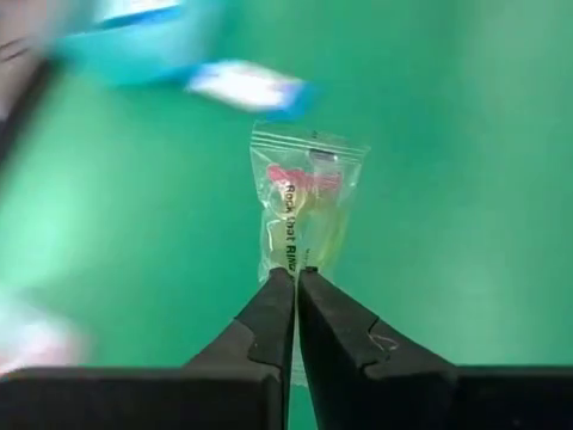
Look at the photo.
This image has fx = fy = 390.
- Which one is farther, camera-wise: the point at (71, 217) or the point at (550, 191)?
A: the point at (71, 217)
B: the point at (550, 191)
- A: the point at (71, 217)
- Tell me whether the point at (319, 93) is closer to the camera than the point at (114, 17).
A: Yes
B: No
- A: Yes
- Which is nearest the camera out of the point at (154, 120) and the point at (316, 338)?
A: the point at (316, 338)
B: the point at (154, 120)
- A: the point at (316, 338)
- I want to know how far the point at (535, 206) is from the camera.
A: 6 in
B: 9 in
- B: 9 in
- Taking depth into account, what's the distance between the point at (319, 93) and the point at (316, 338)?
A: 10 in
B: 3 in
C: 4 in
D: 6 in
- A: 10 in
